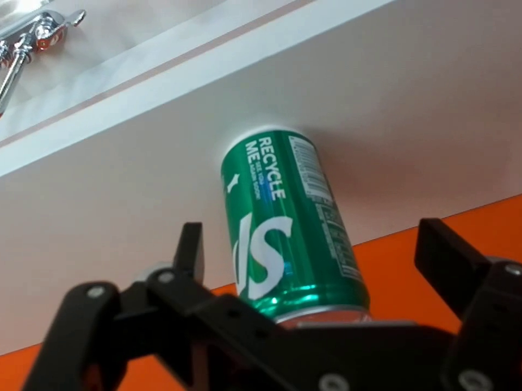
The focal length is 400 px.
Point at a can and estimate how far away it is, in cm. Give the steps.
Pixel: (286, 217)
Edges: (229, 236), (342, 221)
Size in the image = √((342 − 229)² + (236 − 221)²) = 114 px
Actual size ≈ 5.2 cm
Distance from the camera = focal length × actual size ÷ size in the image = 400 × 5.2 ÷ 114 = 18.2 cm
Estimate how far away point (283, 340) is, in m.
0.080
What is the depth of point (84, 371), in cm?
8.0
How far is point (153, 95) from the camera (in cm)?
19.9
